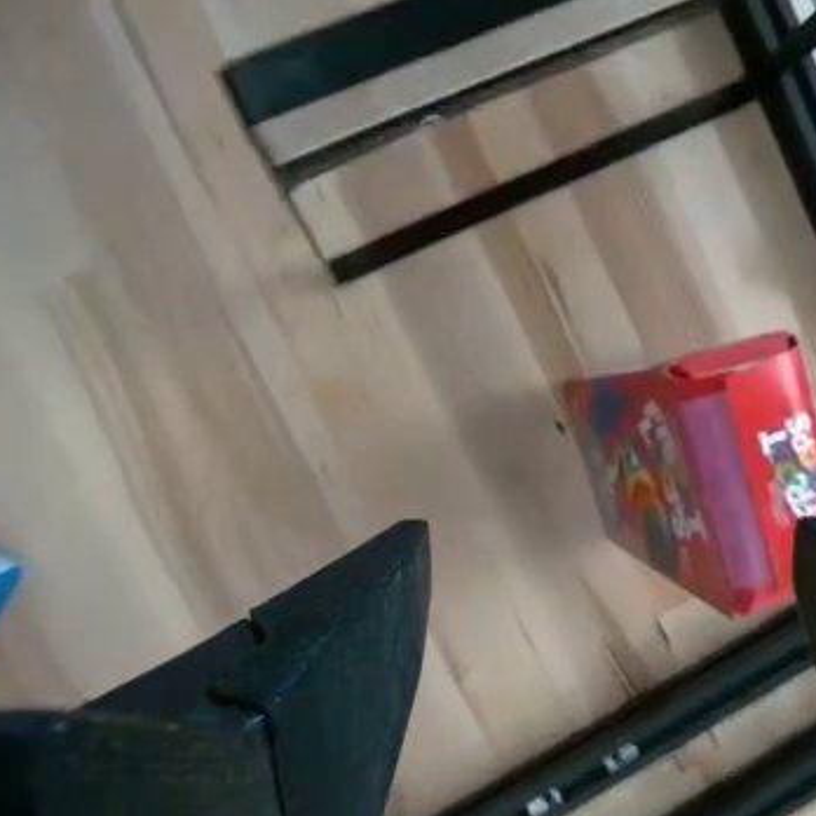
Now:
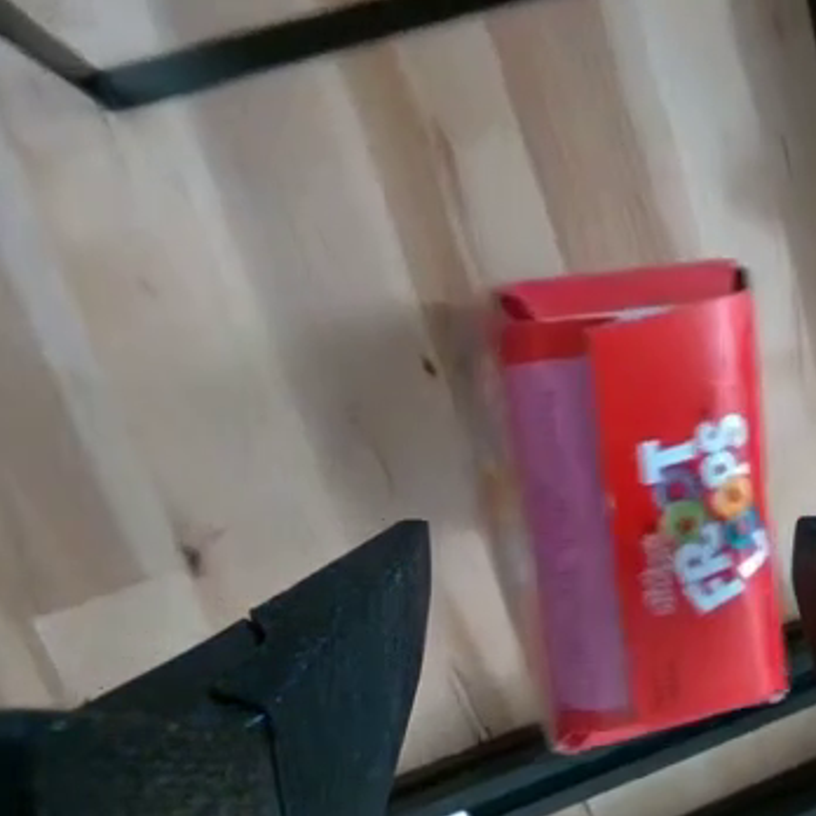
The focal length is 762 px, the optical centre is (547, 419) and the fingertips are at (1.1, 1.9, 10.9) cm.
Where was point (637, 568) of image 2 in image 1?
[767, 501]
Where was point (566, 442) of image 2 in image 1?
[719, 439]
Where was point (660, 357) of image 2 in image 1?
[760, 386]
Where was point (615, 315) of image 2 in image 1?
[733, 368]
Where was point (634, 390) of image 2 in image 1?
[751, 405]
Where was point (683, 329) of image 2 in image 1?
[769, 370]
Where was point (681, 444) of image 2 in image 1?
[778, 431]
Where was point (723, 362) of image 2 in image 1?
[793, 384]
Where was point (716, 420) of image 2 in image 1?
[793, 417]
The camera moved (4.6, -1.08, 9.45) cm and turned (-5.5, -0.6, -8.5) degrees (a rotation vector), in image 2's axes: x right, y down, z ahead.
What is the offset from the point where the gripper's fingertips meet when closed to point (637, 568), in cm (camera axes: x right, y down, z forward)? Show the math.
Same point in image 1: (767, 501)
Lens distortion: small
With the camera's turn undone = (767, 501) rotated by (5.5, 0.6, 8.5) degrees = (765, 460)
Parallax in x = 765 - 637 = 128 px
Pixels from centre = 765 - 547 = 218 px
Depth = (focal length * move right - pixels from centre * move ahead) / parallax = (762 * 4.6 - 218 * 9.45) / 128 = (3505.2 - 2060.1) / 128 = 1445.1 / 128 = 11.3 cm
Right of the camera = (x - centre x) * depth / focal length = (637 - 547) * 11.3 / 762 = 1.3 cm
Down from the camera = (y - centre y) * depth / focal length = (568 - 419) * 11.3 / 762 = 2.2 cm
From the fingertips = (right, down, depth) - fingertips = (1.3, 2.2, 11.3) - (1.1, 1.9, 10.9) = (0.2, 0.3, 0.4) cm
Between the fingers? yes
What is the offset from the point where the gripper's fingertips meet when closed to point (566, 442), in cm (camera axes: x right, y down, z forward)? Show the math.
Same point in image 1: (719, 439)
Lens distortion: small
With the camera's turn undone = (719, 439) rotated by (5.5, 0.6, 8.5) degrees = (728, 392)
Parallax in x = 728 - 566 = 162 px
Pixels from centre = 728 - 547 = 181 px
Depth = (focal length * move right - pixels from centre * move ahead) / parallax = (762 * 4.6 - 181 * 9.45) / 162 = (3505.2 - 1710.45) / 162 = 1794.75 / 162 = 11.1 cm
Right of the camera = (x - centre x) * depth / focal length = (566 - 547) * 11.1 / 762 = 0.3 cm
Down from the camera = (y - centre y) * depth / focal length = (442 - 419) * 11.1 / 762 = 0.3 cm
From the fingertips = (right, down, depth) - fingertips = (0.3, 0.3, 11.1) - (1.1, 1.9, 10.9) = (-0.8, -1.6, 0.2) cm
Between the fingers? maybe
